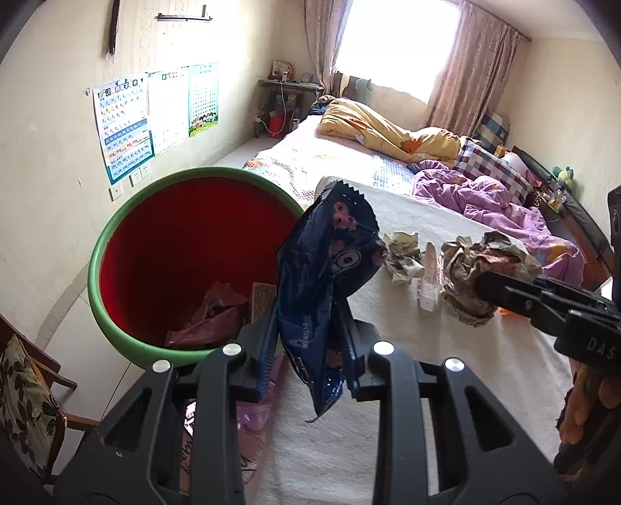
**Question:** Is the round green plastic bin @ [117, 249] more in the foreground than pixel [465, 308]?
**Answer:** no

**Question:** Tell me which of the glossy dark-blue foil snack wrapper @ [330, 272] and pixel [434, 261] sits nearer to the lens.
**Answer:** glossy dark-blue foil snack wrapper @ [330, 272]

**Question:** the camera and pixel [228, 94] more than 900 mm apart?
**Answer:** yes

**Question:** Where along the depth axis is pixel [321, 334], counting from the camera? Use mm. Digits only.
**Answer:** 97

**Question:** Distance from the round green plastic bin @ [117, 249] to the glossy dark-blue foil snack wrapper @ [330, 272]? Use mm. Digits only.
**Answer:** 225

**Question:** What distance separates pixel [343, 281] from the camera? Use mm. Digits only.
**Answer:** 111

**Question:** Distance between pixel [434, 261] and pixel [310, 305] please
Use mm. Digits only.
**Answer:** 236

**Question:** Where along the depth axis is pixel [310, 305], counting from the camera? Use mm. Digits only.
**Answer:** 105

